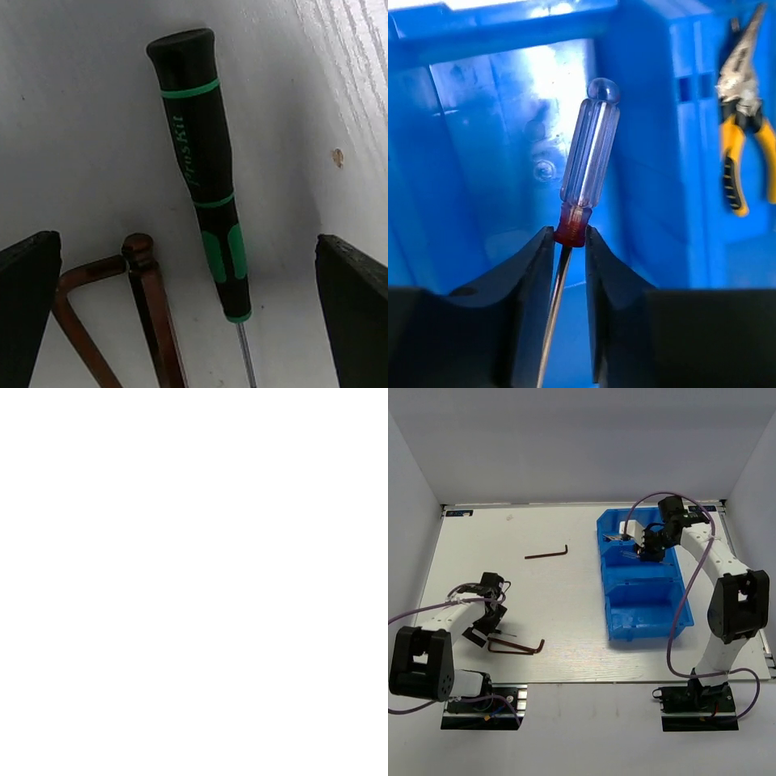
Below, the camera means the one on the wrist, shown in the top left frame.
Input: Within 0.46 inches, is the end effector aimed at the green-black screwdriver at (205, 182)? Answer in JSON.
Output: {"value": false}
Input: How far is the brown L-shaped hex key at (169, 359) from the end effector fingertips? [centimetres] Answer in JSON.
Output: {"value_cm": 5.4}
